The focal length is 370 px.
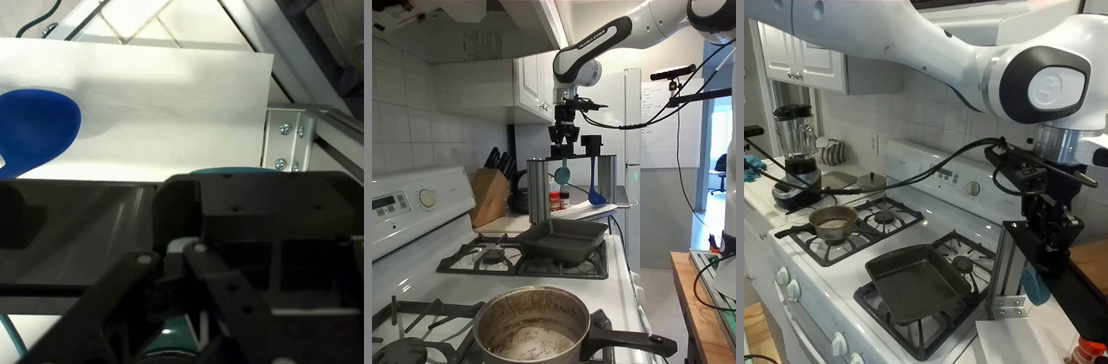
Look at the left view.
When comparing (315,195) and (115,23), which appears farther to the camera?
(115,23)

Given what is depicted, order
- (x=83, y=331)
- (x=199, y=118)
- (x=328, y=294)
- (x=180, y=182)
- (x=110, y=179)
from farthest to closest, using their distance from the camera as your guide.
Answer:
1. (x=110, y=179)
2. (x=199, y=118)
3. (x=180, y=182)
4. (x=328, y=294)
5. (x=83, y=331)

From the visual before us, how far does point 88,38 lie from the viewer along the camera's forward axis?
41.2 centimetres

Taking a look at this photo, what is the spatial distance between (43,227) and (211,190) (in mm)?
92

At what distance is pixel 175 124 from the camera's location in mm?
397

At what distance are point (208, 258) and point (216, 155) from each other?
11.58 inches

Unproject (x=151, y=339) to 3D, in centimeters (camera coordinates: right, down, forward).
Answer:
(-1.0, 5.1, 12.0)

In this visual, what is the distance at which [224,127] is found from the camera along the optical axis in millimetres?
396

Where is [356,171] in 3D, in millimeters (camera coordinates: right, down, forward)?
(130, -8, 270)

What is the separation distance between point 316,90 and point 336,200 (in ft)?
1.079

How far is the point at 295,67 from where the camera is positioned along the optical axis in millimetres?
422

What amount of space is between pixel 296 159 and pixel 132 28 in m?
0.229

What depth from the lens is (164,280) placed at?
11.7cm

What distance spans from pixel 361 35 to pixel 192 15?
18.0 cm

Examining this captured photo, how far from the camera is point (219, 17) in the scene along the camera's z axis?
0.400 meters

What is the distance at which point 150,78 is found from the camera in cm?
37.8

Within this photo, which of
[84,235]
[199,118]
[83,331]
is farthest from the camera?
[199,118]

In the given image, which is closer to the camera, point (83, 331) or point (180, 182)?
point (83, 331)

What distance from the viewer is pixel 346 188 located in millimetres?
162

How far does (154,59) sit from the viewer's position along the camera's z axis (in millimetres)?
370

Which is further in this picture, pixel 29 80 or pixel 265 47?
pixel 265 47

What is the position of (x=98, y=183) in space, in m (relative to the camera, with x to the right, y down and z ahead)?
(-0.040, 0.001, 0.182)

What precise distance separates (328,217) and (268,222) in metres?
0.021
